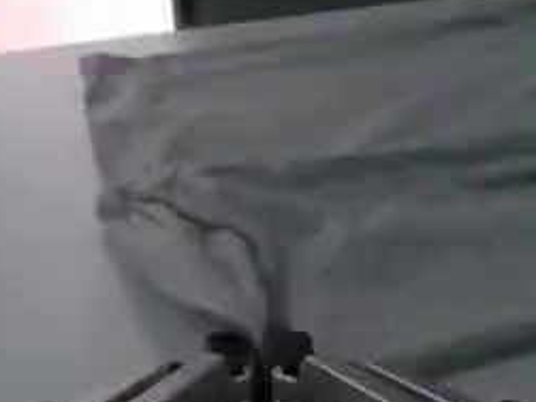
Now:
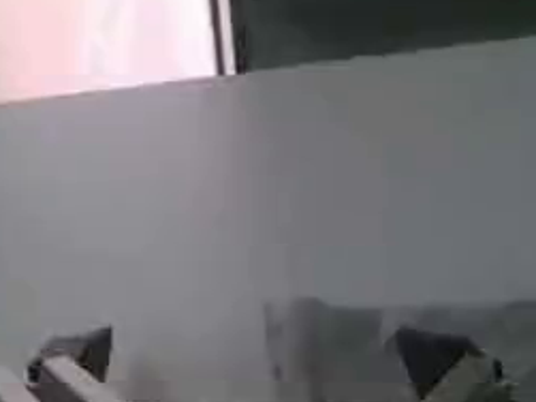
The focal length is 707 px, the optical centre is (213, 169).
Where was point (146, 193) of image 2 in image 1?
[82, 98]
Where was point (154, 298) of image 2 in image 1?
[79, 144]
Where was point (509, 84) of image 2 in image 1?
[357, 32]
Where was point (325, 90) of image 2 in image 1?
[223, 40]
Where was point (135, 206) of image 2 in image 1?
[73, 104]
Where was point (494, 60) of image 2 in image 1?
[352, 20]
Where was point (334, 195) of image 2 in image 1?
[212, 93]
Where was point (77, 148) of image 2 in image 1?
[36, 78]
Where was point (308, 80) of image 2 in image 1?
[213, 35]
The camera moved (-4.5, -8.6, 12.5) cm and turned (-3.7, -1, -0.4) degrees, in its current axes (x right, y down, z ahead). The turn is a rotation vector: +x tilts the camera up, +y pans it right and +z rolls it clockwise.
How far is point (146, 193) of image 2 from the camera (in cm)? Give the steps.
Same point in image 1: (82, 98)
Lens distortion: small
Without the rotation = (82, 98) rotated by (3.7, 1, 0.4) degrees = (94, 51)
Shift in y = 51 − 193 = -142 px
Pixels from centre = 51 − 169 = -118 px
Depth = (focal length × move down − pixels from centre × move ahead) / shift = (707 × (-8.6) − (-118) × 12.5) / (-142) = (-6080.2 − (-1475)) / (-142) = -4605.2 / (-142) = 32.4 cm
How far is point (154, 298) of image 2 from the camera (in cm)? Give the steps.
Same point in image 1: (79, 144)
Lens distortion: small
Without the rotation = (79, 144) rotated by (3.7, 1, 0.4) degrees = (92, 97)
Shift in y = 97 − 298 = -201 px
Pixels from centre = 97 − 169 = -72 px
Depth = (focal length × move down − pixels from centre × move ahead) / shift = (707 × (-8.6) − (-72) × 12.5) / (-201) = (-6080.2 − (-900)) / (-201) = -5180.2 / (-201) = 25.8 cm
